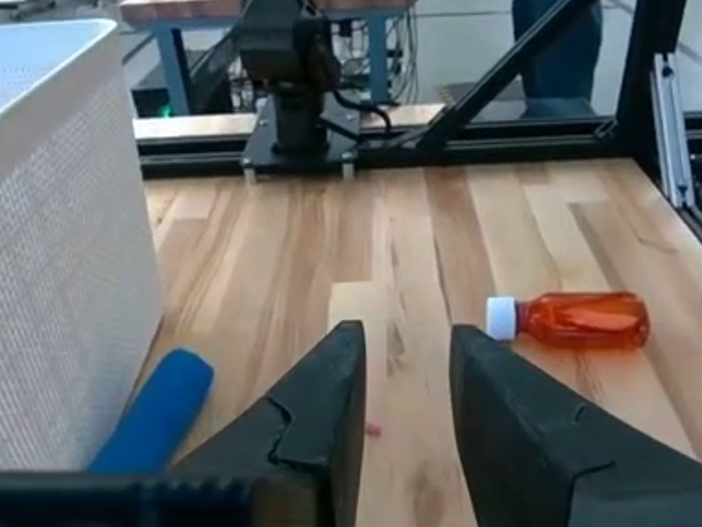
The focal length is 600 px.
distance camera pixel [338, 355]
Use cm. 9.1cm from the camera.
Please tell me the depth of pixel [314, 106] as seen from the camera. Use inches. Its depth is about 25.6in.
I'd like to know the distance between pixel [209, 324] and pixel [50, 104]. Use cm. My estimate is 22.3cm.
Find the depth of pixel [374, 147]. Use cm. Looks like 67.5cm.
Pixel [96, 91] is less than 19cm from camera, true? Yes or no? No
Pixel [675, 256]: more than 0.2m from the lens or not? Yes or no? Yes
